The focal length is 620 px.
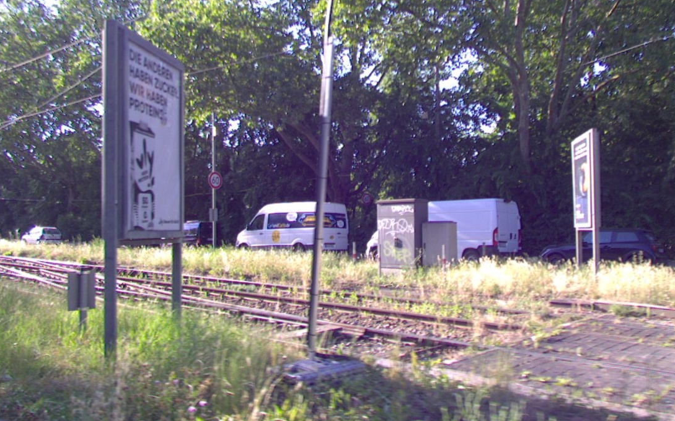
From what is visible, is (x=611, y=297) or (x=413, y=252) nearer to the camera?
(x=611, y=297)

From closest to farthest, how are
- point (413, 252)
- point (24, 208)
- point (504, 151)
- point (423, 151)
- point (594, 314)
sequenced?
point (594, 314)
point (413, 252)
point (504, 151)
point (423, 151)
point (24, 208)

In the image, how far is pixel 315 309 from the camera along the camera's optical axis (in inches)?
468

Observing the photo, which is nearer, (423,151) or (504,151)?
(504,151)

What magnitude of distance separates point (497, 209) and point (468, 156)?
349 inches

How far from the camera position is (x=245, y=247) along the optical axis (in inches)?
633

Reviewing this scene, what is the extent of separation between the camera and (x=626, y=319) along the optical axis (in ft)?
31.6

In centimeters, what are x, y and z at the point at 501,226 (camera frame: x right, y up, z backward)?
(566, -55, -2102)

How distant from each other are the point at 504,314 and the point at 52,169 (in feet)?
196

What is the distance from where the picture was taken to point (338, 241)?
87.6 feet

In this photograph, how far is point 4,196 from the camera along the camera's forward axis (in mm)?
59809

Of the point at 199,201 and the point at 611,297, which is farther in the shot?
the point at 199,201

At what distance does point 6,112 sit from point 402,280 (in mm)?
44135

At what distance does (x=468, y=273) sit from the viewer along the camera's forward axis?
13532 mm

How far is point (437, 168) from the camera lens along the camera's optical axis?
29165 mm

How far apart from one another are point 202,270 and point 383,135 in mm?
14384

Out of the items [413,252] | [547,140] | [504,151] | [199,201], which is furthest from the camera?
[199,201]

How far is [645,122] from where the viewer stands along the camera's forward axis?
24556mm

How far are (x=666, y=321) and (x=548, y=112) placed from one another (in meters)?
18.7

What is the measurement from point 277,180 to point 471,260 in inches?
602

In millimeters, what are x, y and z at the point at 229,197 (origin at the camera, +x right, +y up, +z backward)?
(-6737, 823, -39452)

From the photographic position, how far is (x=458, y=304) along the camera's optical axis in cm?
1204

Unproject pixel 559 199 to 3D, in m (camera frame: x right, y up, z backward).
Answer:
(9.39, 0.47, -25.57)
